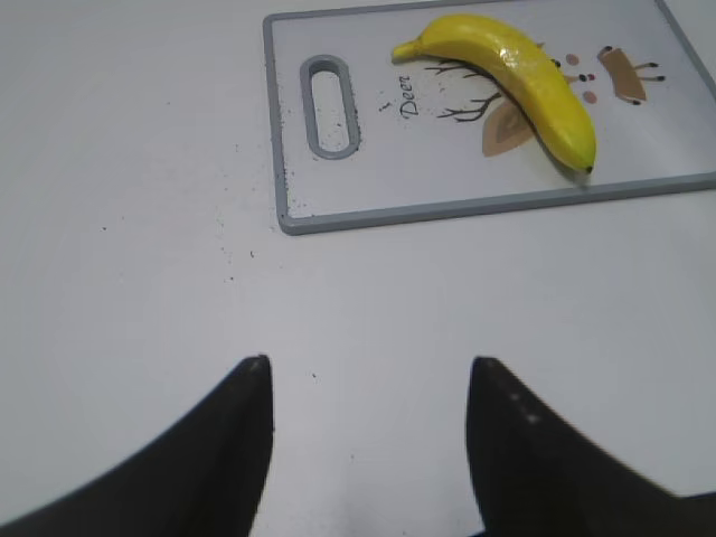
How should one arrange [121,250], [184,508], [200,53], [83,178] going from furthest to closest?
[200,53] > [83,178] > [121,250] > [184,508]

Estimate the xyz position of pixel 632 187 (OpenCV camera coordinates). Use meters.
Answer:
(0.193, -0.046, 0.393)

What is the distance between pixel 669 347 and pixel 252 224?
284 millimetres

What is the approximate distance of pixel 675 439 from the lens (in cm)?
31.6

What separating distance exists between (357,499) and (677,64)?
16.33 inches

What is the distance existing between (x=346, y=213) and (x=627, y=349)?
201mm

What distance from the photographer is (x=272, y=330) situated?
354 millimetres

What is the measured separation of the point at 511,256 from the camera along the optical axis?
376mm

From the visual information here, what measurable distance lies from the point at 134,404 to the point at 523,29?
41.7 centimetres

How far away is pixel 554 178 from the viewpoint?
39.9cm

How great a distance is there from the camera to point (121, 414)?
331 mm

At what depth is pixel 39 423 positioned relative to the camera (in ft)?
1.083

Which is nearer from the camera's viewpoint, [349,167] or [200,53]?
[349,167]

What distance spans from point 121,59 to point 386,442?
0.384 m

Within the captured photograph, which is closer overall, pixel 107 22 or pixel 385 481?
pixel 385 481

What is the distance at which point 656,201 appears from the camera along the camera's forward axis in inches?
15.54

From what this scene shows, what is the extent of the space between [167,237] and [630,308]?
0.315m

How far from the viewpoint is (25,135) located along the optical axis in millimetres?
436

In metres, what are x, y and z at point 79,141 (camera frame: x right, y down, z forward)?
(-0.219, -0.086, 0.432)

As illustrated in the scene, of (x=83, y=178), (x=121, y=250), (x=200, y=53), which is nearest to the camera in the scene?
(x=121, y=250)

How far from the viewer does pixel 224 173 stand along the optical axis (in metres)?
0.414

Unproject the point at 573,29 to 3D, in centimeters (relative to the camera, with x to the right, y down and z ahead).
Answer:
(18.1, -18.9, 47.1)

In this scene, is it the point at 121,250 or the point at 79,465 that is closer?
the point at 79,465
